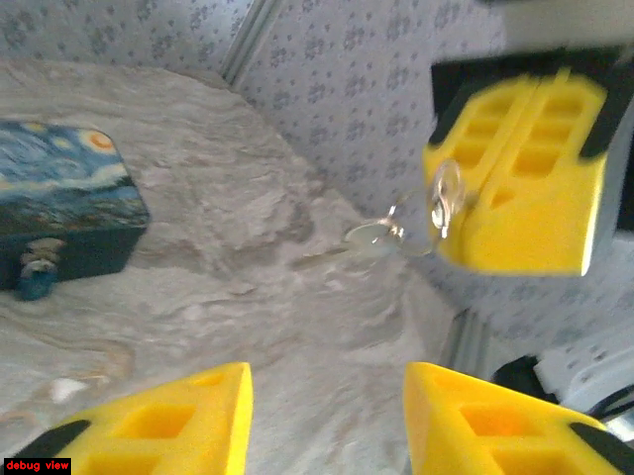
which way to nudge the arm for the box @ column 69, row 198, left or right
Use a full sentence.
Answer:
For alignment with the box @ column 69, row 198, the direction of travel is left.
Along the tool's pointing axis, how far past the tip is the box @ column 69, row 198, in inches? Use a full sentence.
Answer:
Moving straight along its axis, the tool tip reaches the level of the box @ column 69, row 198 after 9.1 inches.
